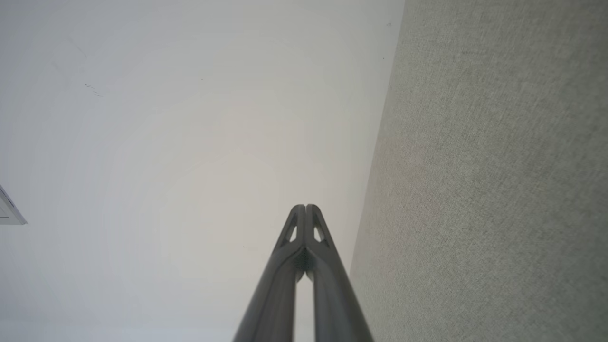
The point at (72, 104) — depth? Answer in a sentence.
The camera is separated from the point at (72, 104) by 55.2 centimeters.
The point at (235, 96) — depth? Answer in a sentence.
The camera is separated from the point at (235, 96) by 55.5 centimeters.
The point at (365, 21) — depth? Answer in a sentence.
The camera is separated from the point at (365, 21) by 48.7 centimeters.
